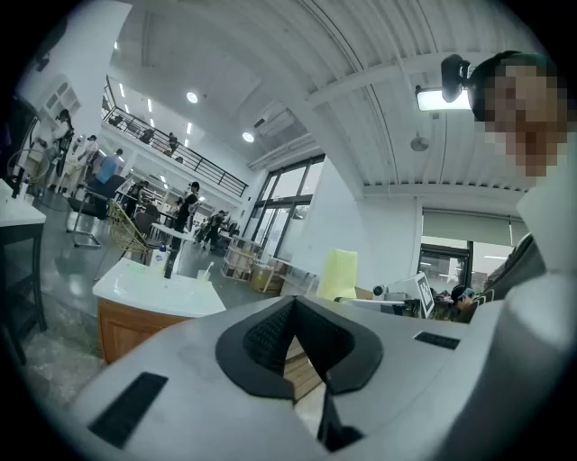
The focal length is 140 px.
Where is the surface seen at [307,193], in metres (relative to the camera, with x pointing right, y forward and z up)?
(0.518, 4.138, 1.138)

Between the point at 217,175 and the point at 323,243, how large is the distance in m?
5.543

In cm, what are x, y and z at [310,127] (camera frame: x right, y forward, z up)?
(23.8, 143.9, 126.3)

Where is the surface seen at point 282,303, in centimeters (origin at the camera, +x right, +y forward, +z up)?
(-0.6, 9.1, -5.4)

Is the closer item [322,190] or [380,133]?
[380,133]

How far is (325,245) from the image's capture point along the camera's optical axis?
275.6 centimetres

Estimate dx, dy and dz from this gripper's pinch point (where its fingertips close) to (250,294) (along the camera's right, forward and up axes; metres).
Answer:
(-0.763, 2.199, -1.153)

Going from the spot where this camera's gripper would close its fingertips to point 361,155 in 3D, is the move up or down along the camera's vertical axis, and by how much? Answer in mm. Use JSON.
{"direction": "up", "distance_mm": 1253}

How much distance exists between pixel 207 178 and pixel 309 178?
433.3cm

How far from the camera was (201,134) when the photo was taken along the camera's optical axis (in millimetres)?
4411

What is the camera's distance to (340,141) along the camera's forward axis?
1.692m

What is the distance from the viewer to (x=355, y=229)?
246.7cm

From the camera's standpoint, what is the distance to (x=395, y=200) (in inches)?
84.06

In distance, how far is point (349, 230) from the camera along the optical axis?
8.369ft

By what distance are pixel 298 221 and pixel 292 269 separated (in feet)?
5.182

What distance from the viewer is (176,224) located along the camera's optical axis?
253.3 centimetres

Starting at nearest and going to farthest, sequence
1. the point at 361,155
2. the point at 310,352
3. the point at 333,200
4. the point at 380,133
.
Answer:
the point at 310,352 → the point at 380,133 → the point at 361,155 → the point at 333,200

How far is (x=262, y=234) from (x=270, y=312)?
4.838m

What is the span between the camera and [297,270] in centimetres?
277.2

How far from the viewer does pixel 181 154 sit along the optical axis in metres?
4.375

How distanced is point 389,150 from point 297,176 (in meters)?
3.625

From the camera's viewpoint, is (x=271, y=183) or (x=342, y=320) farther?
(x=271, y=183)

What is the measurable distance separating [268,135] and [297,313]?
604.5 centimetres

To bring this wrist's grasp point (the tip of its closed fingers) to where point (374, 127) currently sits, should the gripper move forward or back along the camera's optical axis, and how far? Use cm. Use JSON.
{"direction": "forward", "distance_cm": 125.1}

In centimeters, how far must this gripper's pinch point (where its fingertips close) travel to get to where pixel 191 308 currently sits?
65.2

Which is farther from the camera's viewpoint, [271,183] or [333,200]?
[271,183]

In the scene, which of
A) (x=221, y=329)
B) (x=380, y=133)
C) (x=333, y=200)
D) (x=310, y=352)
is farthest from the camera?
(x=333, y=200)
